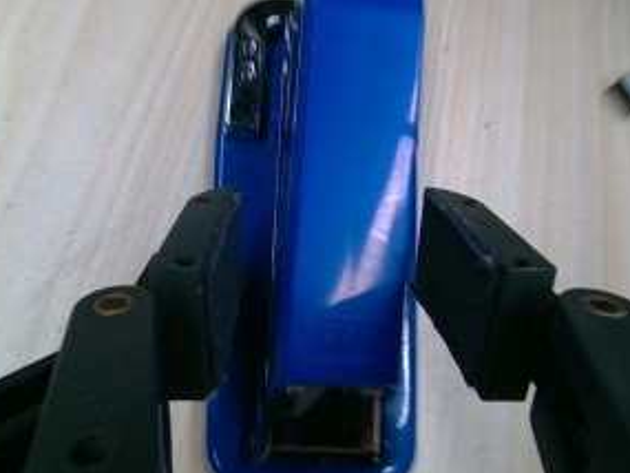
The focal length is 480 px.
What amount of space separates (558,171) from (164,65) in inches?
5.07

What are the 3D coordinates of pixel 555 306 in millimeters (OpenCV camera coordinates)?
(36, 10, 72)

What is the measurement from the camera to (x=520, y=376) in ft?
0.25

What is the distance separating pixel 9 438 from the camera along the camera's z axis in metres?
0.06

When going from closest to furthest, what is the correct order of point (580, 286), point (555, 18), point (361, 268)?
1. point (361, 268)
2. point (580, 286)
3. point (555, 18)

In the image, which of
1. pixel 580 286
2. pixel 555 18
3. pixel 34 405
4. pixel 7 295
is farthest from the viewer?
pixel 555 18

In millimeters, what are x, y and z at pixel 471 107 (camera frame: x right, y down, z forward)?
(51, -43, 159)

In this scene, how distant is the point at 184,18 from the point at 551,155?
0.416 ft

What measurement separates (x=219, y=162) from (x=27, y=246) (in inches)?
2.15

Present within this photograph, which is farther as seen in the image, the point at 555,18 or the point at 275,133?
the point at 555,18

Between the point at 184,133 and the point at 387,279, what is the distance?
8.2 centimetres

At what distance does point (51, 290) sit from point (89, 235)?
1.7cm

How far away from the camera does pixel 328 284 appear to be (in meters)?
0.09

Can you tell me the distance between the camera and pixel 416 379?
4.86 inches

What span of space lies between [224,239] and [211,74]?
84 millimetres

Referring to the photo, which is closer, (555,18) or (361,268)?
(361,268)

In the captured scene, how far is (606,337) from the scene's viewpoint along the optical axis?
0.06 m

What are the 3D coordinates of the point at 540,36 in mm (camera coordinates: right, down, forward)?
(81, -72, 174)

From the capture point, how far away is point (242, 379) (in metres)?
0.10

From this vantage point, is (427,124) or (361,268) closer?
(361,268)

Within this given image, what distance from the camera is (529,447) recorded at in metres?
0.13

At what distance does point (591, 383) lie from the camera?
0.06m

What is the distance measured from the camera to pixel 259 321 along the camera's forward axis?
4.02 inches
